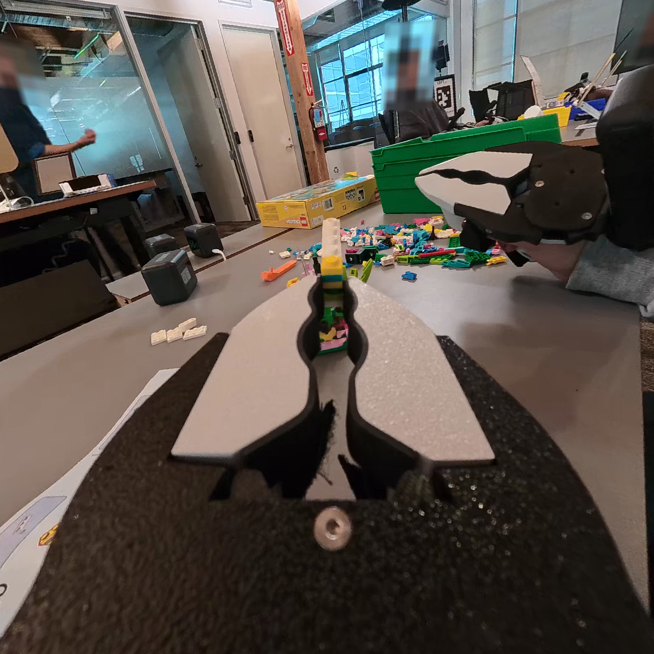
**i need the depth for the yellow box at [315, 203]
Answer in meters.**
Looks like 0.682 meters.

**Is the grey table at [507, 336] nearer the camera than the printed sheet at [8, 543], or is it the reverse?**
The printed sheet.

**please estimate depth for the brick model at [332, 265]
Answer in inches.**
I'd say 4.9 inches.

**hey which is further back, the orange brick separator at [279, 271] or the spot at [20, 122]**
The spot at [20, 122], I'd say.

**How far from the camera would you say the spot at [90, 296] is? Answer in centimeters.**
Roughly 54.7 centimeters.

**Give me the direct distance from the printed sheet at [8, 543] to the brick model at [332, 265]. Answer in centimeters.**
Straight line: 21.7 centimeters.

